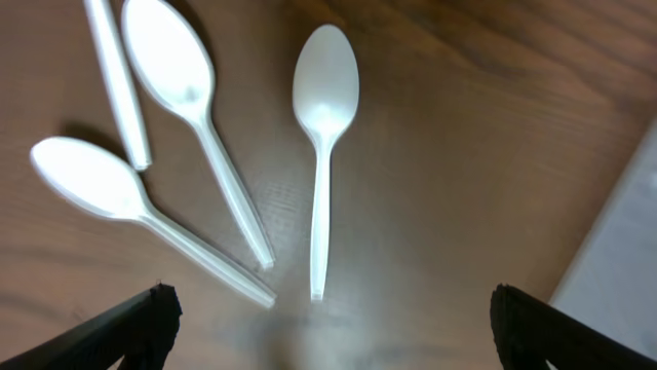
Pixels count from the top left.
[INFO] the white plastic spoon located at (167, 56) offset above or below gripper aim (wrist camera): Up by 5.6cm
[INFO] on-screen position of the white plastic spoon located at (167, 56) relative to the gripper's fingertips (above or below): Above
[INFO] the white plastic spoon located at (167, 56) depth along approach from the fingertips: 12.2cm
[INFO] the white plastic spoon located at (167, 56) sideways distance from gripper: Left by 8.8cm
